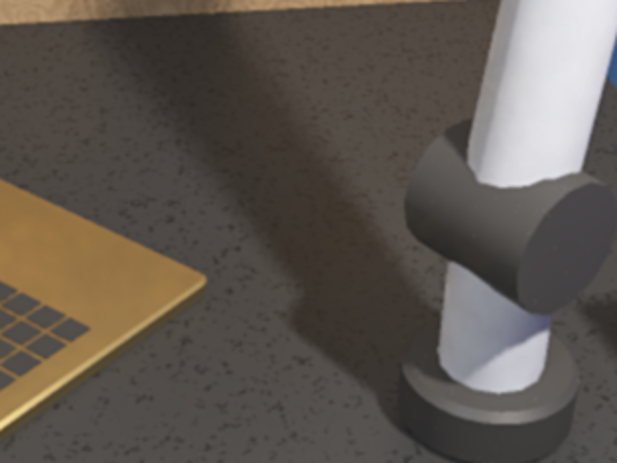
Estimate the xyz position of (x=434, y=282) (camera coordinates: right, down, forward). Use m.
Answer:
(0.076, 0.031, 0.878)

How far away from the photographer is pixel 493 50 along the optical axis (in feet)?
2.19

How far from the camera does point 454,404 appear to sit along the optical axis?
730 millimetres

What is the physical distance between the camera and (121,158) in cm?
98.6

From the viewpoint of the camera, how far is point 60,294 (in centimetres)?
83.1

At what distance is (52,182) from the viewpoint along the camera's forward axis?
0.96m

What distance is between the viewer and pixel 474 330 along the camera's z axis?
0.72 meters

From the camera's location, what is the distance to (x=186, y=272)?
0.85 meters

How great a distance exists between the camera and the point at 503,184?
0.68 metres

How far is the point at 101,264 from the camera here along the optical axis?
858 millimetres
